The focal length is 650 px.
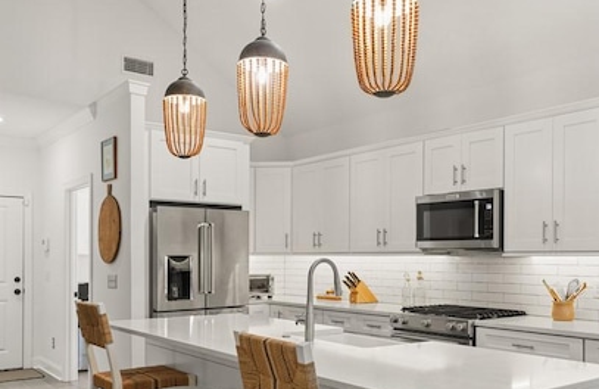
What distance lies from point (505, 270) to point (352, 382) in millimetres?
3122

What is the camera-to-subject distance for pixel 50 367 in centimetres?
726

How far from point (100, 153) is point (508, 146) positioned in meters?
3.64

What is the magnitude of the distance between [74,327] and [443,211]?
419 centimetres

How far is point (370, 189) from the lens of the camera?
18.8ft

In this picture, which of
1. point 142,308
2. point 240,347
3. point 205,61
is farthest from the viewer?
point 205,61

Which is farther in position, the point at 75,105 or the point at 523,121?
the point at 75,105

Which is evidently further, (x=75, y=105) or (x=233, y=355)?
(x=75, y=105)

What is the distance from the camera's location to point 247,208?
246 inches

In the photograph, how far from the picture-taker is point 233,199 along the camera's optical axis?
243 inches

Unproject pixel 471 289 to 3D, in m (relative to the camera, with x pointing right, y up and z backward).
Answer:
(1.39, -0.77, -5.12)

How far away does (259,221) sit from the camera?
21.9 feet

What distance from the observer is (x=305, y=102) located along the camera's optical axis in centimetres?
672

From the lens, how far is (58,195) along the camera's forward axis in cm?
720

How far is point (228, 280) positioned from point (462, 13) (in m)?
3.01

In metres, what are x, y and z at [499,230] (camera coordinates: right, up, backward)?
(1.43, -0.26, -4.53)

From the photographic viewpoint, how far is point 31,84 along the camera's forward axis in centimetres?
594

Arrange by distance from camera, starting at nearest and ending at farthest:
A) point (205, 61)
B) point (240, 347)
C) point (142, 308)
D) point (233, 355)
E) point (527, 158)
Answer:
point (240, 347) < point (233, 355) < point (527, 158) < point (142, 308) < point (205, 61)

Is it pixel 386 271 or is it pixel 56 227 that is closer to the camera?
pixel 386 271

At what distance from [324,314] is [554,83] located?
2.65 metres

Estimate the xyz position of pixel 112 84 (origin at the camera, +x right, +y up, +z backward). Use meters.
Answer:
(-1.76, 1.03, -6.37)

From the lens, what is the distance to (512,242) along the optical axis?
14.6 feet

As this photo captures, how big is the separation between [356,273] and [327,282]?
1.64 ft
